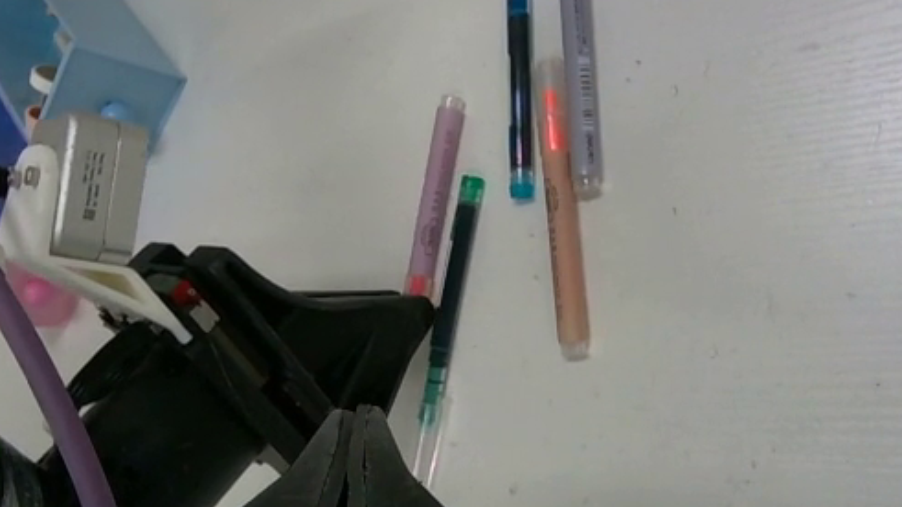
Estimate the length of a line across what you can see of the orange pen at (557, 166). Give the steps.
True size ≈ 12.0 cm
Edge pixels: (548, 60), (576, 358)
Size in pixels = √((576 − 548)² + (358 − 60)²) = 299 px
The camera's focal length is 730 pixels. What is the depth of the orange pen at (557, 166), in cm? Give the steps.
Distance = focal length × true size / size in pixels = 730 × 12.0 / 299 = 29.3 cm
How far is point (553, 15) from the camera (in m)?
0.291
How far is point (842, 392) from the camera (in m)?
0.228
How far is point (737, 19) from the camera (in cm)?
24.7
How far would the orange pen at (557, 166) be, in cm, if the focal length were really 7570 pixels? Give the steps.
Distance = focal length × true size / size in pixels = 7570 × 12.0 / 299 = 303.8 cm
